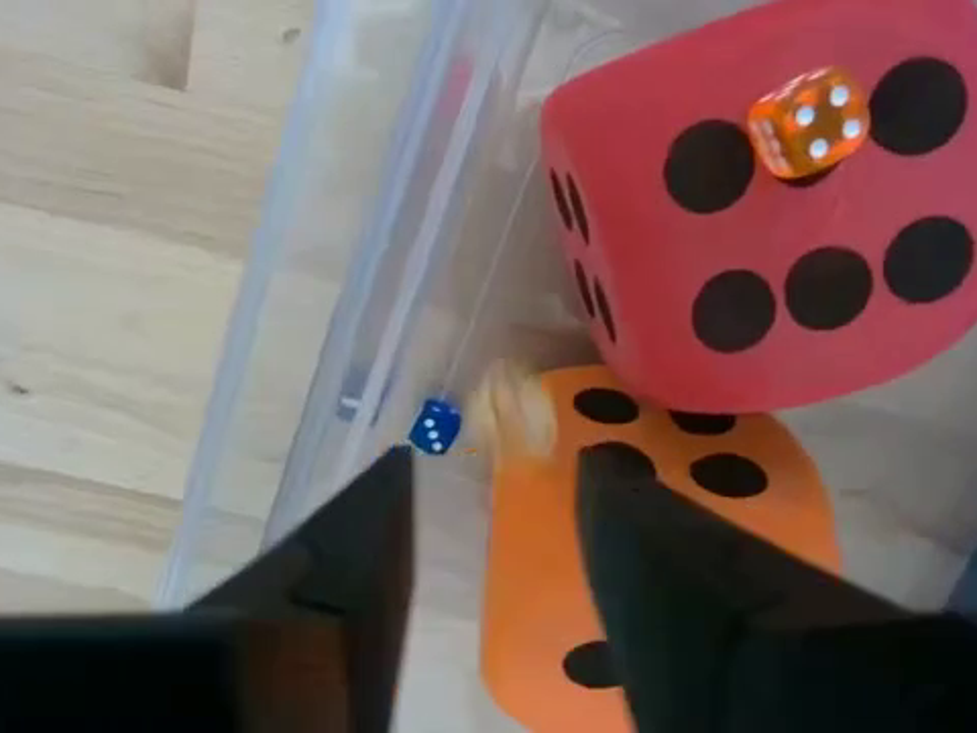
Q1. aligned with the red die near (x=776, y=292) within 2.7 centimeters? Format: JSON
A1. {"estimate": false}

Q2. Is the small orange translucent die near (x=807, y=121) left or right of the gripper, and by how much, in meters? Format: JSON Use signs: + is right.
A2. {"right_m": 0.048}

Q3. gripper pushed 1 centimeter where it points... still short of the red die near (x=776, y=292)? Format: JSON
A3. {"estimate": true}

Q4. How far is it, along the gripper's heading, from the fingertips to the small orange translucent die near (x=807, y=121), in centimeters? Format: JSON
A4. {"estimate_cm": 1.6}

